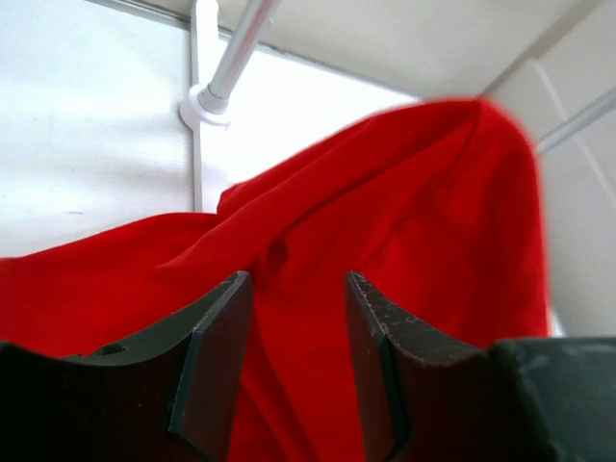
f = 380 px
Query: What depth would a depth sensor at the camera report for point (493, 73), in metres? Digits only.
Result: 0.773
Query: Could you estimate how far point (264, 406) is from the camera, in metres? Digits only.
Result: 0.281
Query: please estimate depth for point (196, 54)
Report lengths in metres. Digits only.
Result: 0.454
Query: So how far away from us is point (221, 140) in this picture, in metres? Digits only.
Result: 0.415
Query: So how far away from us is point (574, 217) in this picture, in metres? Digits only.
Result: 0.678
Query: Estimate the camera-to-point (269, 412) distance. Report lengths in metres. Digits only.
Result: 0.281
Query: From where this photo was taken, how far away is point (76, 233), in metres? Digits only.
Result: 0.320
